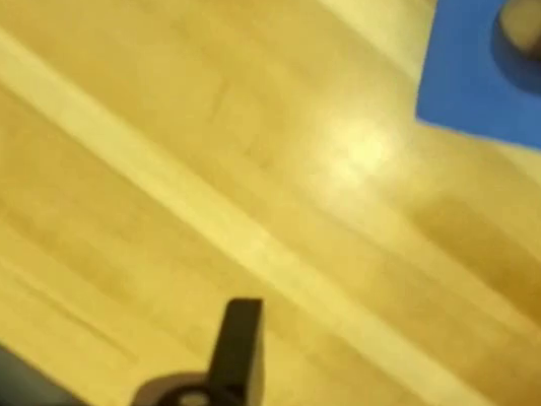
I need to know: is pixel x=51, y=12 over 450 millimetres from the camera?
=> No
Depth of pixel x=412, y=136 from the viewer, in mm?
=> Maybe 295 millimetres.
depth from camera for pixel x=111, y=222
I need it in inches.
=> The depth is 14.8 inches.
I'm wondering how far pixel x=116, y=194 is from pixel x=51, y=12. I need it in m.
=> About 0.087 metres, straight-line.
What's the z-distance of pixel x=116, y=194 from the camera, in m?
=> Roughly 0.366 metres.
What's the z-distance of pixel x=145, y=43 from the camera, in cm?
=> Around 31.6 centimetres.
